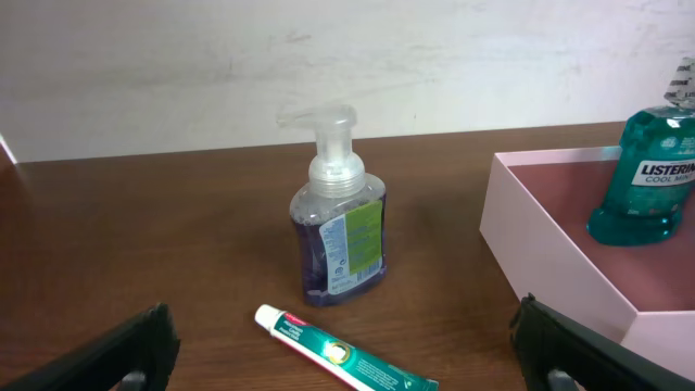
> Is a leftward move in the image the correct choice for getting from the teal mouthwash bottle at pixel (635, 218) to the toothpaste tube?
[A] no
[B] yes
[B]
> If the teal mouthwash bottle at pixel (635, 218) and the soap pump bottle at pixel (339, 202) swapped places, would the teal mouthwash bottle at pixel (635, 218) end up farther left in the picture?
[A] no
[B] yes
[B]
